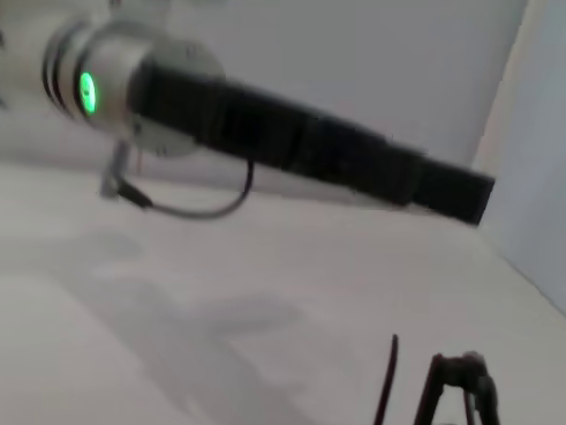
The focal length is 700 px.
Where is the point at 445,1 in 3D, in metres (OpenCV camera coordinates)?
(0.161, -0.209, 0.694)

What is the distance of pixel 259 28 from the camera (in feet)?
2.194

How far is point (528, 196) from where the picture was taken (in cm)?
68.0

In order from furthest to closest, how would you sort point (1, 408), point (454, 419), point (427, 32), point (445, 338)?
point (427, 32) > point (445, 338) > point (454, 419) > point (1, 408)

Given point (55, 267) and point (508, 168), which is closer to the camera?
point (55, 267)

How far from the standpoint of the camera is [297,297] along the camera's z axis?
0.556 m

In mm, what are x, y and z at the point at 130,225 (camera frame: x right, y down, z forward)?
(-133, 12, 611)

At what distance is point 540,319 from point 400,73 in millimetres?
276

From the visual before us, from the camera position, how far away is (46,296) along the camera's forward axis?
18.81 inches

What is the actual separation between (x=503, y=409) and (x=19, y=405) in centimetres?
31.1

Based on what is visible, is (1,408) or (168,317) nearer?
(1,408)

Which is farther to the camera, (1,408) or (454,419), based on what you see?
(454,419)

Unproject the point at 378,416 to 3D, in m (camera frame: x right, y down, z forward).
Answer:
(0.059, 0.126, 0.433)

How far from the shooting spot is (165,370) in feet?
1.417

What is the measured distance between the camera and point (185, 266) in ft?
1.846

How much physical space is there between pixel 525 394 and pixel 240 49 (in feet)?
1.302

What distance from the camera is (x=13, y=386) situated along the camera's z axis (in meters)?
0.388

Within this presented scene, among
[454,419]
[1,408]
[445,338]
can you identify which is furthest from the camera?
[445,338]

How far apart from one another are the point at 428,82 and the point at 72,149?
1.197 ft

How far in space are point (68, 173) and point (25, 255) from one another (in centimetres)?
17.5

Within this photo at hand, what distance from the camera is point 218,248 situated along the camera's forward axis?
23.85 inches

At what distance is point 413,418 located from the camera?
446 millimetres

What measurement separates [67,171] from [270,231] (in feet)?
0.681
